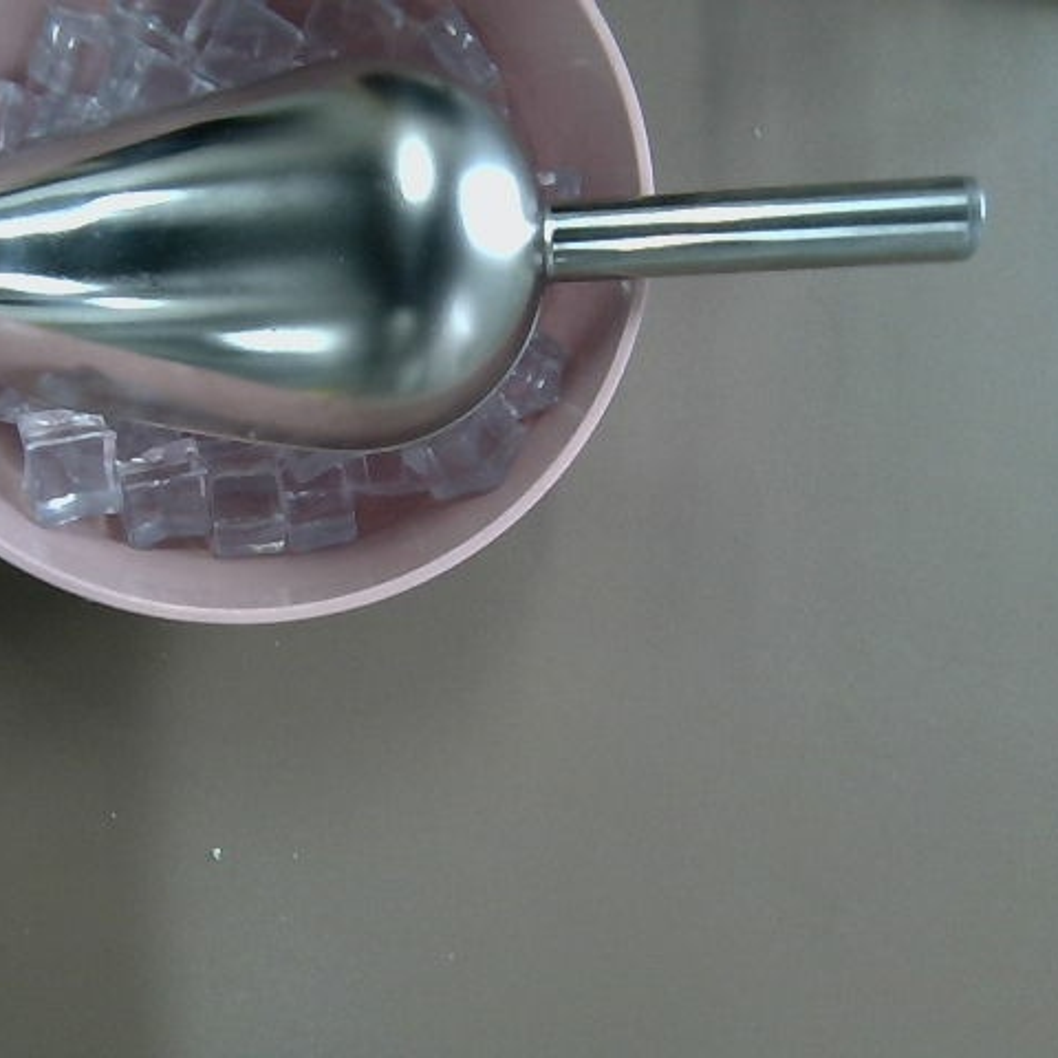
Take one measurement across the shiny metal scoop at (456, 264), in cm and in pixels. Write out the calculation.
Real size ~ 7.5 cm
Edges: (400, 69), (492, 386)
Size in pixels = sqrt((492 - 400)**2 + (386 - 69)**2) = 330 px
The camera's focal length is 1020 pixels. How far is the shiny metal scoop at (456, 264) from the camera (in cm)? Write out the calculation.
Distance from the camera = focal length * real size / size in pixels = 1020 * 7.5 / 330 = 23.2 cm
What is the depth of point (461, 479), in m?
0.275
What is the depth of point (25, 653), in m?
0.326
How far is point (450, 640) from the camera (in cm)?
33.9
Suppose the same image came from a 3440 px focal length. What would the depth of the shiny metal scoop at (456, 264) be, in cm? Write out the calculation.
Distance from the camera = focal length * real size / size in pixels = 3440 * 7.5 / 330 = 78.2 cm
